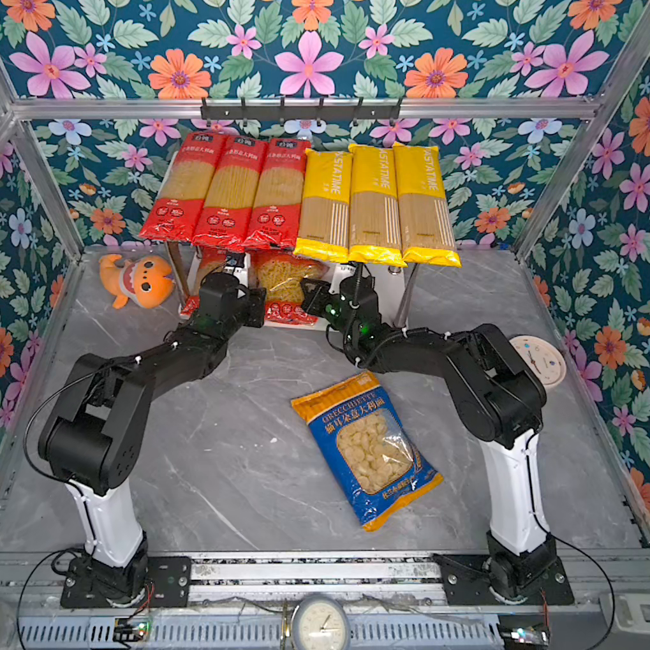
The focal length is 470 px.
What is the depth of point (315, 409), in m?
0.908
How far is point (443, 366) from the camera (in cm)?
59.7
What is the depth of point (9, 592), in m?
0.757
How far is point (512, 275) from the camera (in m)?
1.179
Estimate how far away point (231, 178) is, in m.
0.821
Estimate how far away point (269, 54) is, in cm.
88.0
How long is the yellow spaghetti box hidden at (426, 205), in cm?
29.0
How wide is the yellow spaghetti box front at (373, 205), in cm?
8.5
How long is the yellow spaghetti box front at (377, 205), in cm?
28.1
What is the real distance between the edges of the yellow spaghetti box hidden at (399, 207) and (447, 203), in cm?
8.2
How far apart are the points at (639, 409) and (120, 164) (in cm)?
118.1
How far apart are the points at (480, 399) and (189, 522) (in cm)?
54.9
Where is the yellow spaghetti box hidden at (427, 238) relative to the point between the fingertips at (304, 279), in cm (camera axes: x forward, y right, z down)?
-28.2, 17.4, -5.6
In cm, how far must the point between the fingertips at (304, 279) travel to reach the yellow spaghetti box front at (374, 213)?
27.9
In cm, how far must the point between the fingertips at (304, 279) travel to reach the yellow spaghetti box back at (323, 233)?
27.3
